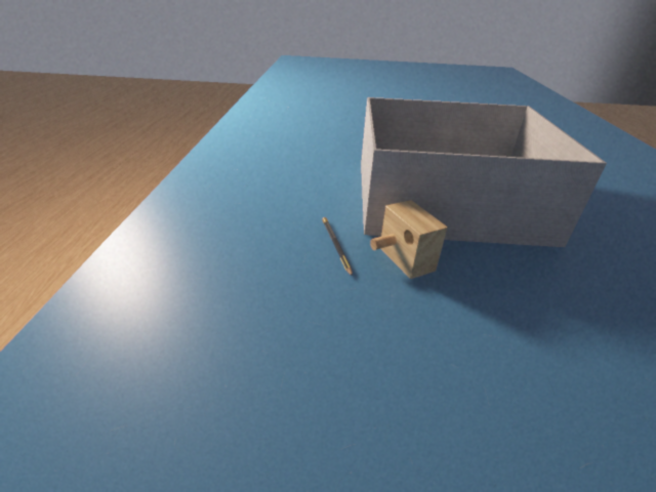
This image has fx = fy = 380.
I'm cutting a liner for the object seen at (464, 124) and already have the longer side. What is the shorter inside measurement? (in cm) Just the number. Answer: 23.1
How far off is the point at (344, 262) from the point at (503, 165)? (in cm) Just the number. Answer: 21.8
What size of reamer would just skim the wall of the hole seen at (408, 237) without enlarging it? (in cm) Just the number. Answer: 1.8
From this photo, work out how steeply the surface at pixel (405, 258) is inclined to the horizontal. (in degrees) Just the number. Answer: 90
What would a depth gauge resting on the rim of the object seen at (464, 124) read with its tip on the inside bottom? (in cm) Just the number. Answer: 11.6
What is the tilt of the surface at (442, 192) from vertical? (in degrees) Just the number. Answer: 0
